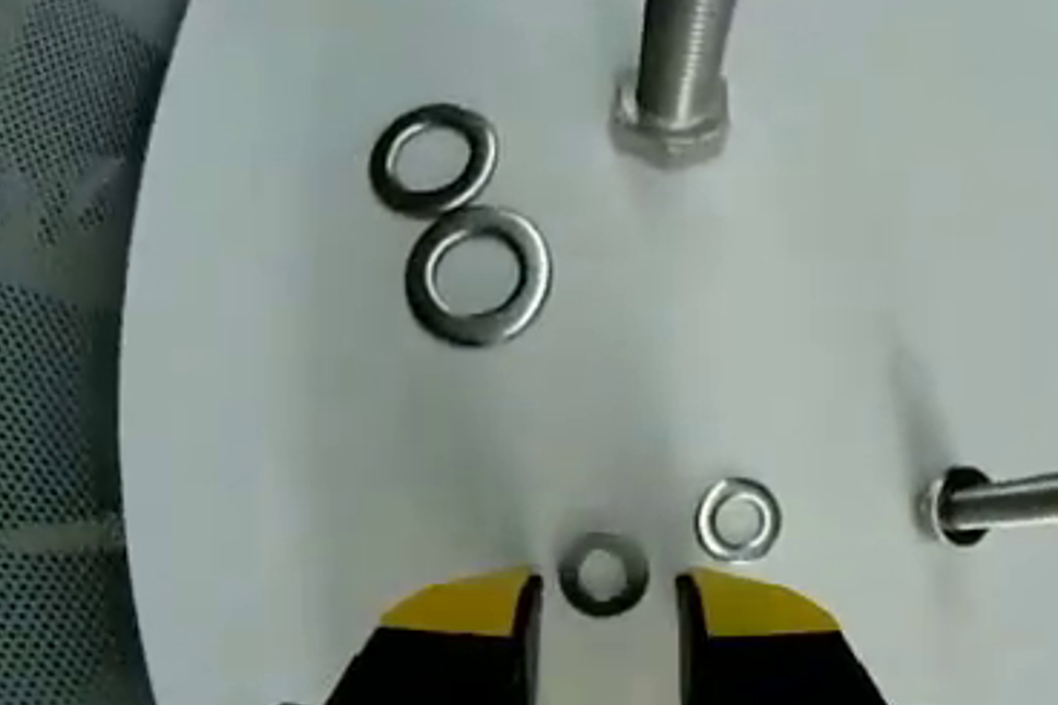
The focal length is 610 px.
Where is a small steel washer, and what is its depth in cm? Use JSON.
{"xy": [587, 545], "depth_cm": 12.5}
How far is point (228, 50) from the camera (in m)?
0.181
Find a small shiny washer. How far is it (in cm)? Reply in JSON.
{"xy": [728, 493], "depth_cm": 12.8}
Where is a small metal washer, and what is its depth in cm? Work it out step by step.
Pixel: (441, 199)
Edges: (371, 183), (495, 136)
Span in the image = sqrt((495 - 371)^2 + (183 - 136)^2) = 133 px
Real span ≈ 3.6 cm
Depth = focal length * real span / span in the image = 610 * 3.6 / 133 = 16.5 cm
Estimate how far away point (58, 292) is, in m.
0.160
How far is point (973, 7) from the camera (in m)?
0.184
